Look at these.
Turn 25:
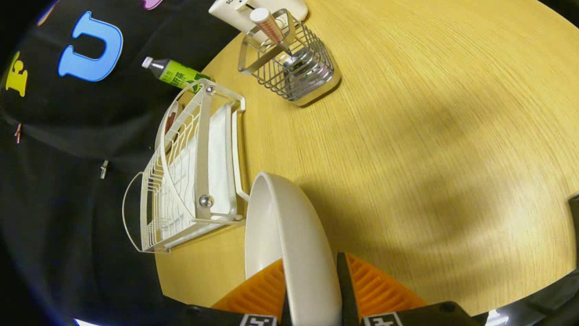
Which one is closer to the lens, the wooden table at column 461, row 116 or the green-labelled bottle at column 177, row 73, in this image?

The wooden table.

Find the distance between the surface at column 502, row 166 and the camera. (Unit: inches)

4.3 in.

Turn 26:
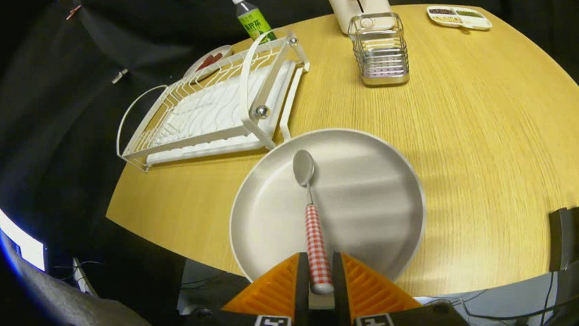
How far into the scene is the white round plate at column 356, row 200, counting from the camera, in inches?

8.0 in.

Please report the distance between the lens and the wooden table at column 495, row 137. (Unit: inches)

6.6 in.

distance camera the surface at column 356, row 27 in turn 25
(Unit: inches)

10.2 in.

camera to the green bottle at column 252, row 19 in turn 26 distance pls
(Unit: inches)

18.1 in.

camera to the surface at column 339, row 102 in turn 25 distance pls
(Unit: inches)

9.3 in.

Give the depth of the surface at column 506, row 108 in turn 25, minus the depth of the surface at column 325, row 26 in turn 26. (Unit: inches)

-16.2 in.

